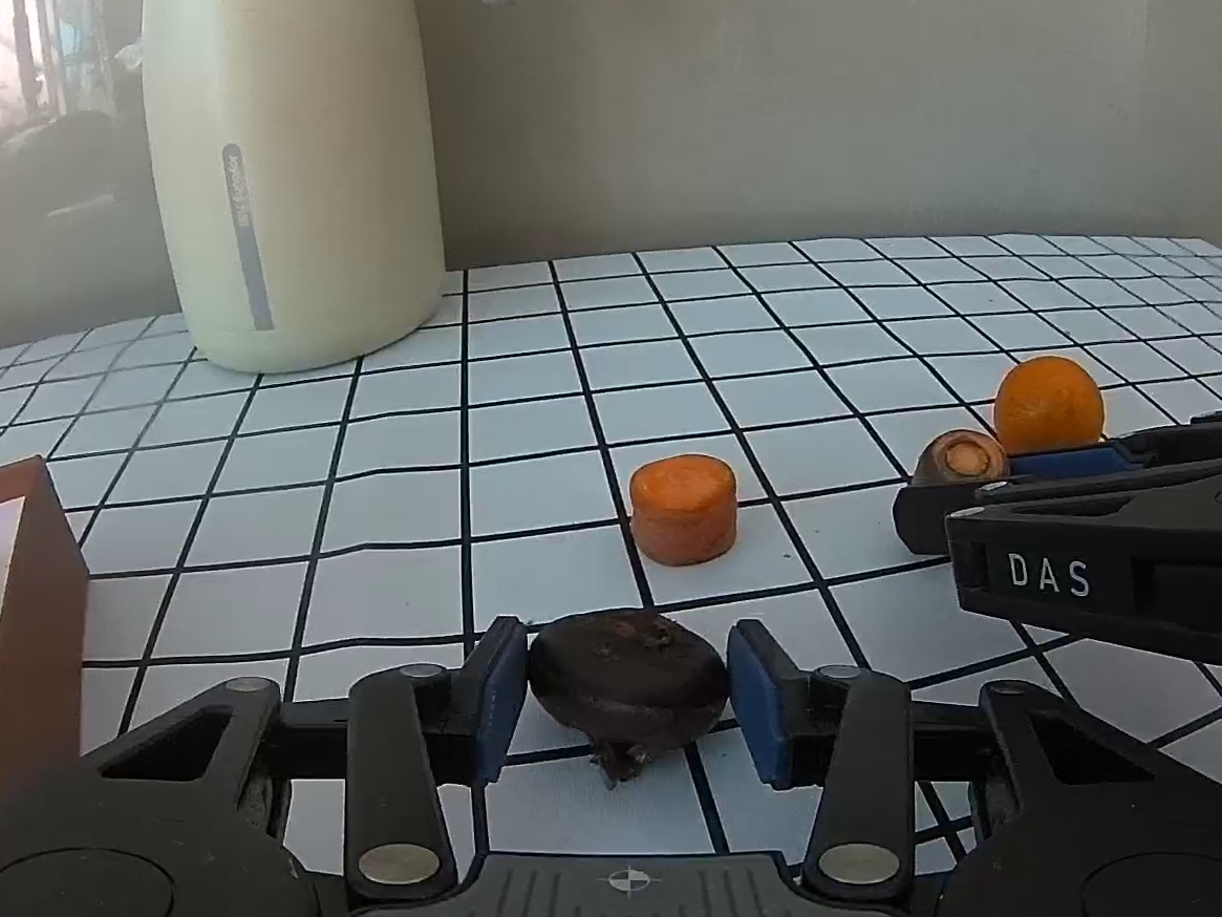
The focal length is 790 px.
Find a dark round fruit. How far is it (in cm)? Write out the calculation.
Pixel: (627, 677)
Endpoints: (570, 616), (689, 744)
Span in pixels = sqrt((689 - 570)**2 + (744 - 616)**2) = 175 px
True span ~ 3.4 cm
Distance = focal length * true span / span in pixels = 790 * 3.4 / 175 = 15.3 cm
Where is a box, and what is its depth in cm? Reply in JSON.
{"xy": [37, 563], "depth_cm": 16.1}
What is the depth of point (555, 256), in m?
0.46
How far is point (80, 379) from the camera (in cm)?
32.8
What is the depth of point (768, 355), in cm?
32.3
